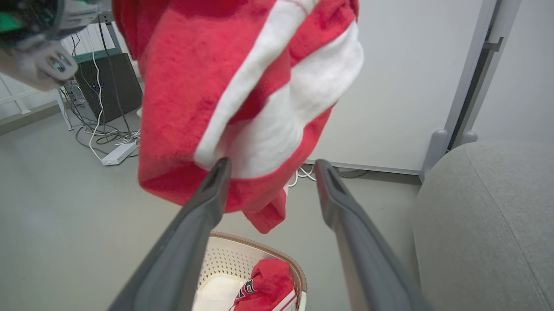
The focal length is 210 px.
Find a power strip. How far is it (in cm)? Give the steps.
Pixel: (124, 150)
Opposite edges: (105, 165), (134, 143)
Apparent size = sqrt((134 - 105)**2 + (165 - 143)**2) = 36 px
Real size ~ 20.1 cm
Depth = focal length * real size / apparent size = 210 * 20.1 / 36 = 117.2 cm
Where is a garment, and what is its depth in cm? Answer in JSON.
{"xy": [251, 61], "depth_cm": 6.8}
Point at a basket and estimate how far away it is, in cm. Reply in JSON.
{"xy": [235, 253], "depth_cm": 48.9}
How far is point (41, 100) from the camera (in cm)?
191.8
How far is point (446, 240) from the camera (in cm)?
32.3
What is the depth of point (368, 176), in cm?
85.1
